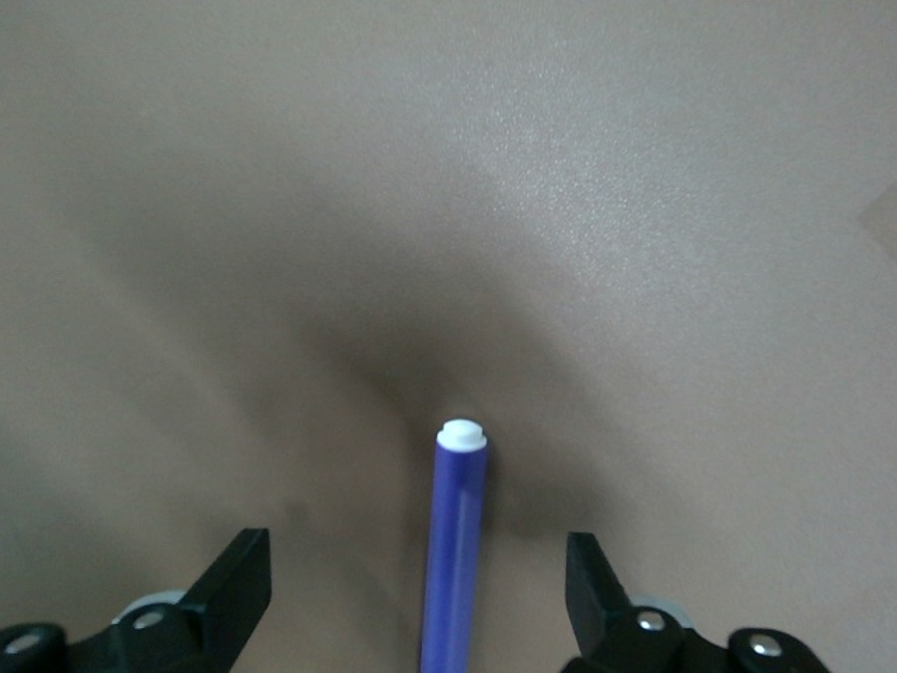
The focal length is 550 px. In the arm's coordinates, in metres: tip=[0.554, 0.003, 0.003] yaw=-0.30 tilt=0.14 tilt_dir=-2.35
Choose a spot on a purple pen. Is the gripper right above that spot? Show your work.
Purple pen: pixel (457, 547)
Where the gripper would land: (423, 526)
Gap right in the image ≈ 0.012 m
Gap up in the image ≈ 0.001 m
Image right, in the arm's axes = (cos(yaw), sin(yaw)) = (cos(-0.30), sin(-0.30)) = (0.955, -0.296)
Image up, in the arm's axes = (-sin(yaw), cos(yaw)) = (0.296, 0.955)
Move = gap right × image right + gap up × image up = 0.012 × (0.955, -0.296) + 0.001 × (0.296, 0.955) = (0.012, -0.003) m
Goal = tip + move = (0.554, 0.003) + (0.012, -0.003) = (0.566, 0.000) m
Distance to move = √(0.012² + (-0.003)²) = 0.012 m
Lined up (within 0.02 m)? 0.012 < 0.02, so yes
